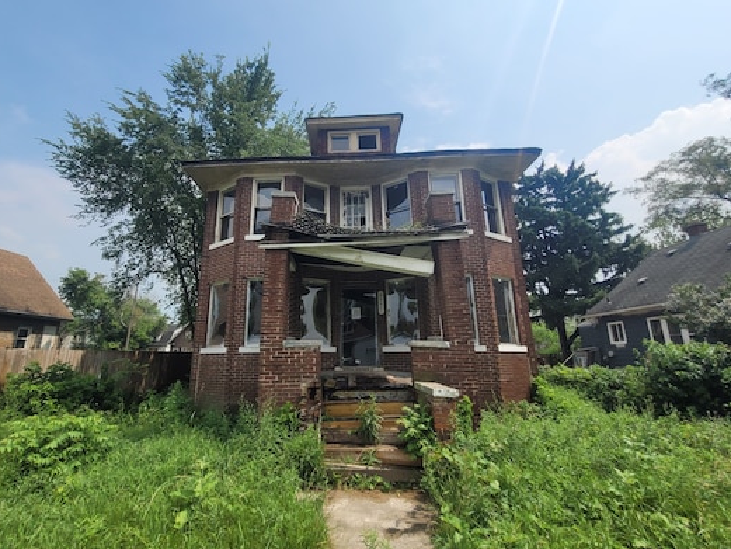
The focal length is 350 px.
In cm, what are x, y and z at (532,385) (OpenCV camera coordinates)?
(454, 301, 1027)

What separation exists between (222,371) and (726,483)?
9.07 meters

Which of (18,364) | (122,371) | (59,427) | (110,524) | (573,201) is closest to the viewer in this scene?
(110,524)

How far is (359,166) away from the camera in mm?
10182

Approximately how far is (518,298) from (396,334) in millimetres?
3823

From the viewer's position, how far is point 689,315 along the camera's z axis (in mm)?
12311

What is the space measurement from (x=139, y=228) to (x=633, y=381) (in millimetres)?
16856

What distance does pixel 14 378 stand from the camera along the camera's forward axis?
6.97 m

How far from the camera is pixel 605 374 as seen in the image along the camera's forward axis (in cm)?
1018

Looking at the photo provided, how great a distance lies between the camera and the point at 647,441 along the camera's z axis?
4944mm

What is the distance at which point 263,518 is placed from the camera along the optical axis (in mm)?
3065

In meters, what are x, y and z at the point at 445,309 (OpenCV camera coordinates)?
(1.37, 0.59, 6.33)

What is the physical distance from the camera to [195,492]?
3.21 m

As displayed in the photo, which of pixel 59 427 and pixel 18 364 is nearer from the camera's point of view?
pixel 59 427

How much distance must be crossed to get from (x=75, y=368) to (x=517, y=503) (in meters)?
10.2

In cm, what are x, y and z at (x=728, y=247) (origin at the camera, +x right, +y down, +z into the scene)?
(1580, -128, 1684)

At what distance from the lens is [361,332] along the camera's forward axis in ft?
34.2

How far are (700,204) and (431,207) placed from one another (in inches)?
1141

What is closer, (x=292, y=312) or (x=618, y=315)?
(x=292, y=312)

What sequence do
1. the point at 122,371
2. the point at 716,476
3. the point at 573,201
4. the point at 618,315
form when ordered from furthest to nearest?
the point at 573,201, the point at 618,315, the point at 122,371, the point at 716,476

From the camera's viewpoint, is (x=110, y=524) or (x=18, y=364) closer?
(x=110, y=524)

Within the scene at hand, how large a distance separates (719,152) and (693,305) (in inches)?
763

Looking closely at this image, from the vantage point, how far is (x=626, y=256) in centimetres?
2517
